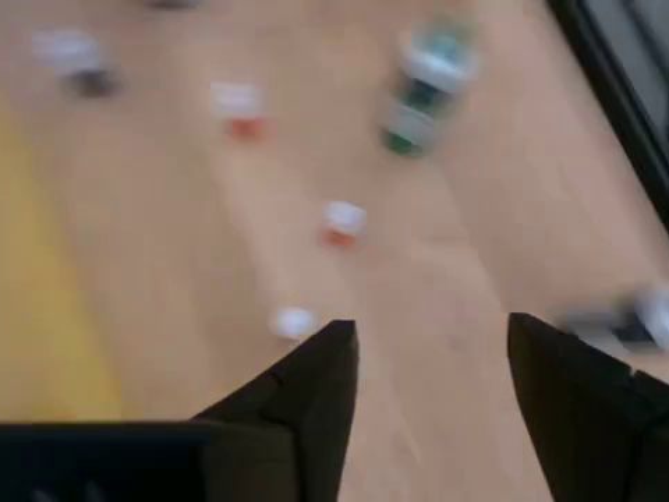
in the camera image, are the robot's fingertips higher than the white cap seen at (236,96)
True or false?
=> False
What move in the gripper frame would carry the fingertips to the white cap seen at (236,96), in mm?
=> Left by 107 millimetres, up by 49 millimetres, forward by 198 millimetres
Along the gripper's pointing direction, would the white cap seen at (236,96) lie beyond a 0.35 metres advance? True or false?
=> False
